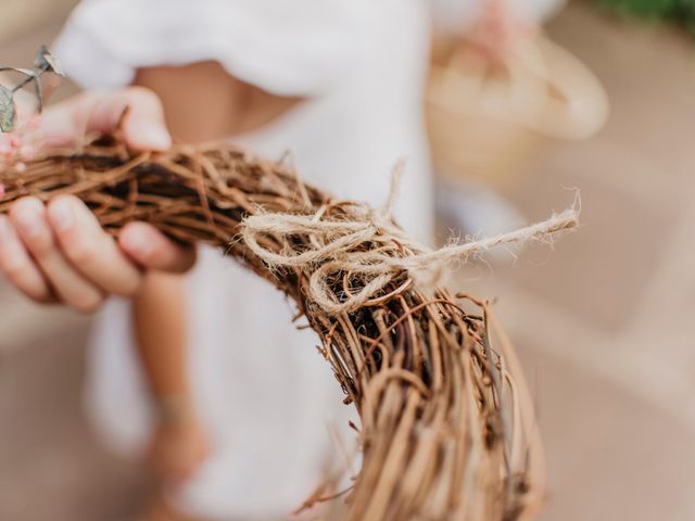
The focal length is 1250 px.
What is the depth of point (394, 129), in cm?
116.7
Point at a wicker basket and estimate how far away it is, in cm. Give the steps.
Location: (506, 107)
Edge pixels: (428, 127), (599, 86)
Apparent size = √((599 - 428)² + (127 - 86)²) = 176 px
True size ≈ 23.0 cm
Distance = focal length × true size / apparent size = 1250 × 23.0 / 176 = 163.4 cm
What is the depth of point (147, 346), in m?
1.16
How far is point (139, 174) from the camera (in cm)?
79.4
